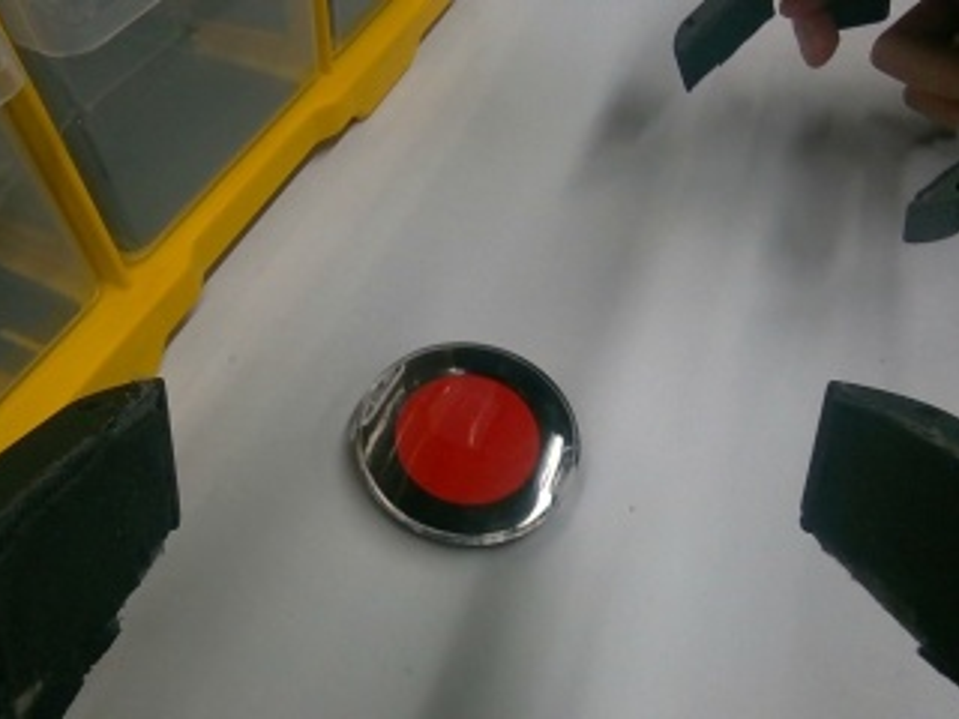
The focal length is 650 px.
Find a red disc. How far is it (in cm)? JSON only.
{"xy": [469, 441], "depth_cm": 17.8}
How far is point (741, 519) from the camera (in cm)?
17.6
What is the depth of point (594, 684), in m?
0.15
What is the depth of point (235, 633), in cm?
15.5
